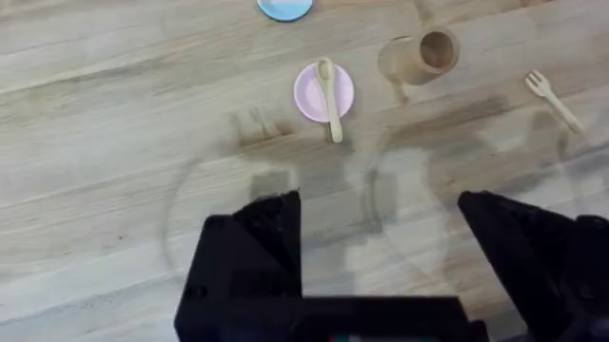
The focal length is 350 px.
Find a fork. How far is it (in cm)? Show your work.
Position in the image: (536, 80)
Edge pixels: (528, 74), (582, 129)
Apparent span = √((582 - 528)² + (129 - 74)²) = 77 px
Actual span ≈ 11.4 cm
Depth = focal length × actual span / apparent span = 350 × 11.4 / 77 = 51.8 cm
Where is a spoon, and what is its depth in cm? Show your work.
Position in the image: (324, 66)
Edge pixels: (324, 58), (334, 142)
Apparent span = √((334 - 324)² + (142 - 58)²) = 85 px
Actual span ≈ 11.0 cm
Depth = focal length × actual span / apparent span = 350 × 11.0 / 85 = 45.3 cm
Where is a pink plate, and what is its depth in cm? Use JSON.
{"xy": [309, 99], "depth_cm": 45.9}
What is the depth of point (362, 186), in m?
0.472
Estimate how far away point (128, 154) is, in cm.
44.3
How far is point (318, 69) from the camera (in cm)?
44.9
